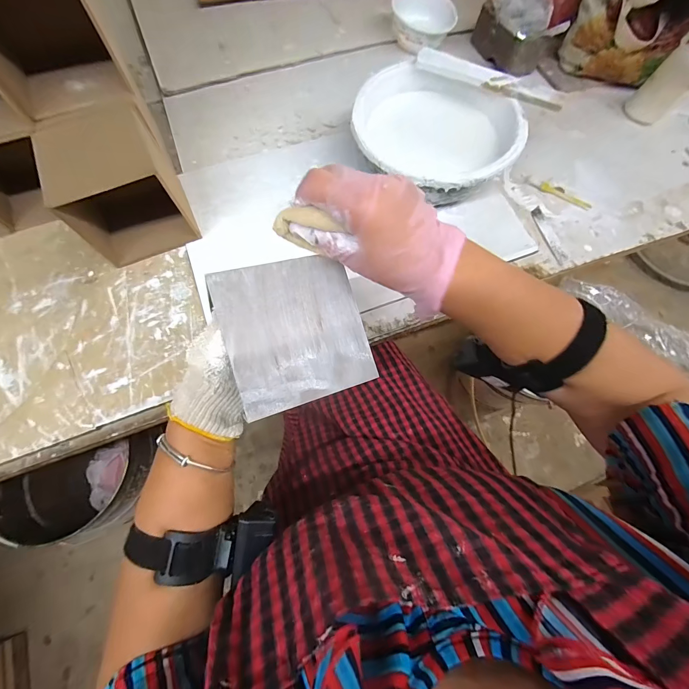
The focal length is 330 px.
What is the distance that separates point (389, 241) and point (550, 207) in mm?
412

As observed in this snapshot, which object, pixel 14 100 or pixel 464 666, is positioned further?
pixel 14 100

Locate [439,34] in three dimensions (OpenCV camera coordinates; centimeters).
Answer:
(16.5, -53.9, 56.8)

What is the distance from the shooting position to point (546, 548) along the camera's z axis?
0.629ft

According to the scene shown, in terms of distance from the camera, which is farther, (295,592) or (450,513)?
(450,513)

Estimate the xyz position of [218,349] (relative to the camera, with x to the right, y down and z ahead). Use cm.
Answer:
(-9.1, 0.4, 23.7)

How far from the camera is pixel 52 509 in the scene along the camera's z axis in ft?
2.63

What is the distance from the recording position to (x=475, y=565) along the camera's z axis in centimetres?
18.6

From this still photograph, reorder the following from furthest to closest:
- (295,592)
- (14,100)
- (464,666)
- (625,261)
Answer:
(625,261)
(14,100)
(295,592)
(464,666)

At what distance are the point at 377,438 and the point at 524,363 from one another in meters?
0.22

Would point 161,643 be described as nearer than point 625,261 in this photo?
Yes

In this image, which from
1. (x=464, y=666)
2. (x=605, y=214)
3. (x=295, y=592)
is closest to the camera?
(x=464, y=666)

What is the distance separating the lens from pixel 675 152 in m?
0.54

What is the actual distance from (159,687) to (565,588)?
0.24 m

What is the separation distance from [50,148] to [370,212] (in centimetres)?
37.1

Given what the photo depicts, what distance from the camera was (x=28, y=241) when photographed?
17.35 inches

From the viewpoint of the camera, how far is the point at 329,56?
576 millimetres

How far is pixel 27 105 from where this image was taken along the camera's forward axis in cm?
34.9

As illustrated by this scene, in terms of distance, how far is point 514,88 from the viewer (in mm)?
430

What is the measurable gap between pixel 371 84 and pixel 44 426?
1.868 ft

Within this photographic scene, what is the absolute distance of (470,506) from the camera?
0.756 feet

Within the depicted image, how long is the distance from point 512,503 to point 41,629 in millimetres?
1262

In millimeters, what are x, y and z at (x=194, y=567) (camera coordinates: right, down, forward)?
(-110, 164, 240)
